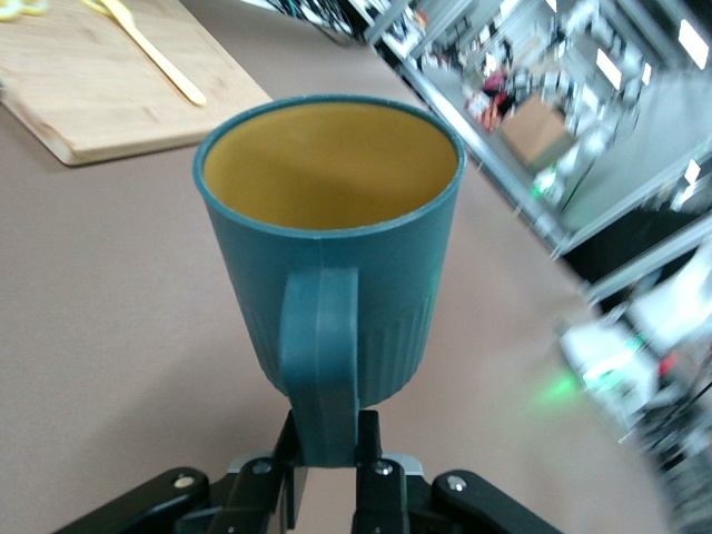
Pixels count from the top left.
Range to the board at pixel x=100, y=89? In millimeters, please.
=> The board at pixel x=100, y=89 sits about 358 millimeters away.
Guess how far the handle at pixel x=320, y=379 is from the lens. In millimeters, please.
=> Close to 92 millimeters.
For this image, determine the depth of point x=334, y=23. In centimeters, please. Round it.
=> It's 129 centimeters away.
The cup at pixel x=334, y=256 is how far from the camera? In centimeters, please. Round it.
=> It's roughly 10 centimeters from the lens.
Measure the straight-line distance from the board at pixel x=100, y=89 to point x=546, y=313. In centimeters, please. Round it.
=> My estimate is 91 centimeters.
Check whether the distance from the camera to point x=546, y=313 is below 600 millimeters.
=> nope
